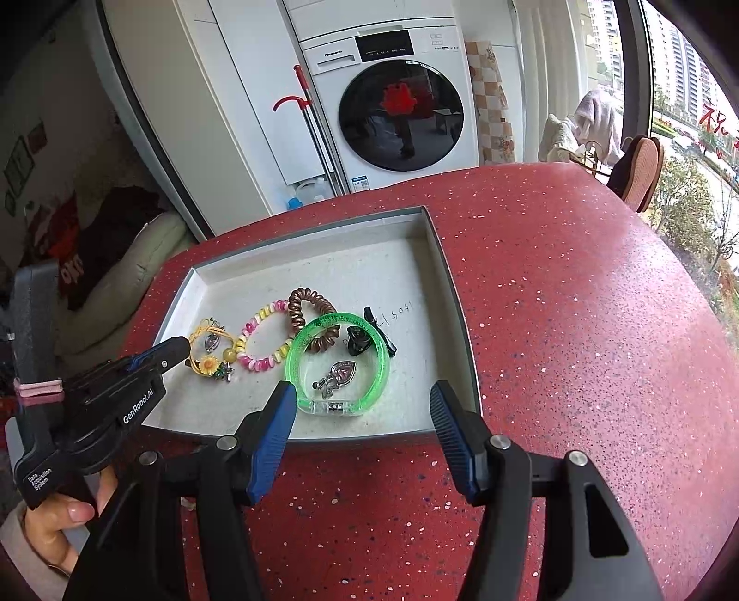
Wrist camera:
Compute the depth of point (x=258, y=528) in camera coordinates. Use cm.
Estimated at 14.7 cm.
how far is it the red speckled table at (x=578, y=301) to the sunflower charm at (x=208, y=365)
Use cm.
Roughly 33.2 cm in a straight line.
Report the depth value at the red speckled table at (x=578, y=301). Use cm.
Roughly 19.1 cm from the viewpoint.
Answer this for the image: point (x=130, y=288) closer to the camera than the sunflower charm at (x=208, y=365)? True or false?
False
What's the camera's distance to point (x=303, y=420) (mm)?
Around 191 mm.
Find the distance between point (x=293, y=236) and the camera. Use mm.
The depth is 289 mm.
